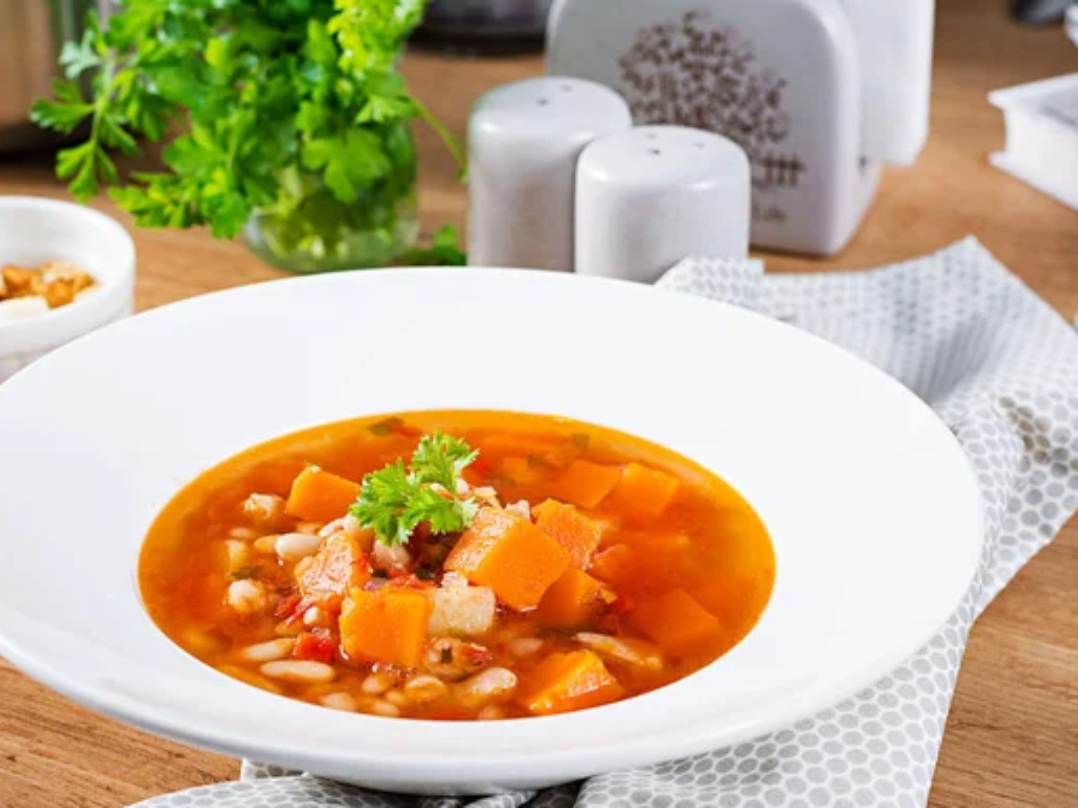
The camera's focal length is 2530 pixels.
distance from camera to the parsley sprig garnish at (419, 492): 65 cm
camera-to-white pepper shaker at (532, 168) distance: 89 cm
the surface at (748, 42) minus the diced vegetable at (509, 557) depth: 29 cm
the white bowl rim-the soup closer to camera: the white bowl rim
the parsley sprig garnish at (419, 492) → the diced vegetable at (509, 557) length: 3 cm
measured distance the white pepper shaker at (532, 168) to the white bean at (298, 670): 31 cm
